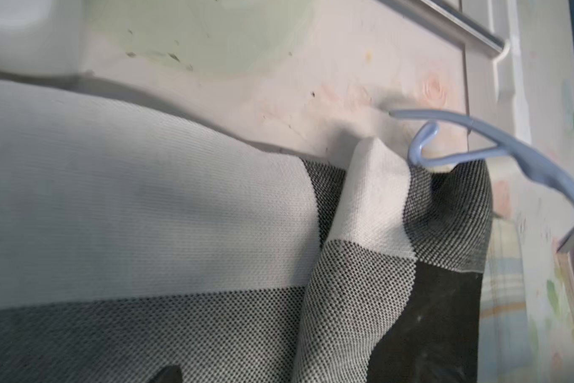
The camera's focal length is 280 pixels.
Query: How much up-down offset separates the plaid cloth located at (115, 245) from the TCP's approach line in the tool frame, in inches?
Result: 0.9 up
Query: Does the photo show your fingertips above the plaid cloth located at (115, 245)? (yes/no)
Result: no
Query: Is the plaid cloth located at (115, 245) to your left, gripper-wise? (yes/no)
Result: yes
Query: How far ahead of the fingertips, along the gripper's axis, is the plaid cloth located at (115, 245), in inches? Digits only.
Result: 1.4
